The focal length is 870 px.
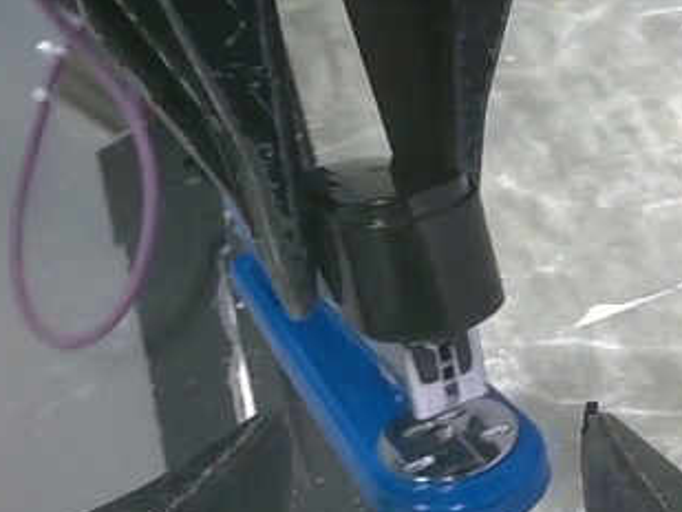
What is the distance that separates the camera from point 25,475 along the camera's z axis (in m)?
0.495

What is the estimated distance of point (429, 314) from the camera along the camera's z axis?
15.0cm

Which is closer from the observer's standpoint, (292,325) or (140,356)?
(292,325)

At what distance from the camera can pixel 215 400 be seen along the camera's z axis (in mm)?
459

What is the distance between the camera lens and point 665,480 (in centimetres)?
10.4

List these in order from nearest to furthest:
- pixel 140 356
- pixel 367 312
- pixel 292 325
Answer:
pixel 367 312 < pixel 292 325 < pixel 140 356

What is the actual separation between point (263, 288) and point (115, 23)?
7.9 cm

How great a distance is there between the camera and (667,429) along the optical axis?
36.4cm

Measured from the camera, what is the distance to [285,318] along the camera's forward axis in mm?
223

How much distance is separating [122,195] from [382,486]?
1.295 ft

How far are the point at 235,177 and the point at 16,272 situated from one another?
401 mm

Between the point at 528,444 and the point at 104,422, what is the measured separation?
1.196 feet

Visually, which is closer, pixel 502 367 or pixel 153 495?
pixel 153 495

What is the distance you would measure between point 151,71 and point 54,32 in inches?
17.65

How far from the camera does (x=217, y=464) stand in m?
0.118

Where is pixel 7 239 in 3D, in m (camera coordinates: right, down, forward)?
(-0.198, -0.009, 0.554)

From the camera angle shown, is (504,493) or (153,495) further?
(504,493)

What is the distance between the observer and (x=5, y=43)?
61.0 centimetres

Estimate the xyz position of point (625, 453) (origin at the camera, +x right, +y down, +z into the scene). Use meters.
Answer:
(0.039, 0.027, 0.114)

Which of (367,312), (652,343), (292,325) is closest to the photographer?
(367,312)

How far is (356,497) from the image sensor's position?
1.355ft

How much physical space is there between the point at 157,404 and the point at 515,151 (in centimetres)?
23.0

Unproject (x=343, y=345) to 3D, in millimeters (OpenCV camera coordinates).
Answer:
(1, 21, 203)
